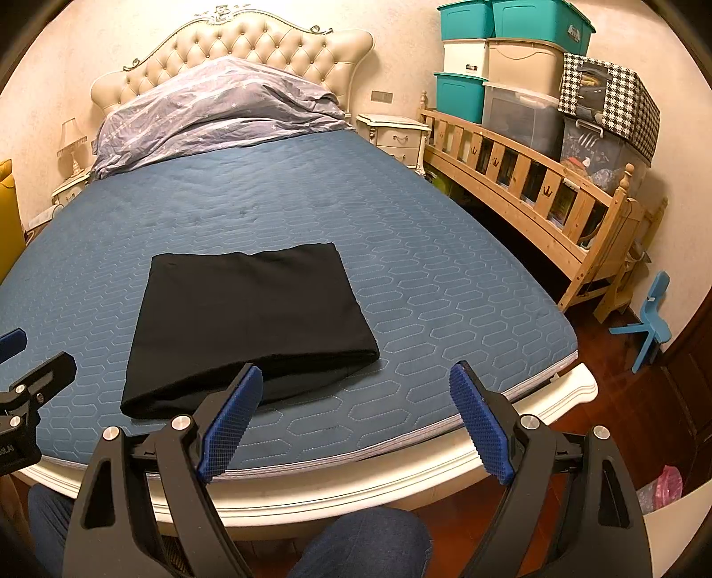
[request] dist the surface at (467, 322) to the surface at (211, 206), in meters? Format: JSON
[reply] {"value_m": 0.59}
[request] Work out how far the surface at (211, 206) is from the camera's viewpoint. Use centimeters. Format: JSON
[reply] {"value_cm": 56}
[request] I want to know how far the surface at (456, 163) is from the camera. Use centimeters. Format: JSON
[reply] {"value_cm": 151}
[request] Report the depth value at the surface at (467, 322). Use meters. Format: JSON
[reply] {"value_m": 0.35}
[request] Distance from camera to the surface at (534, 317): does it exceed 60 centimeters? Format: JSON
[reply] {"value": false}
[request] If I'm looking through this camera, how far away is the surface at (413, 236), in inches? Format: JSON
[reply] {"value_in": 20}
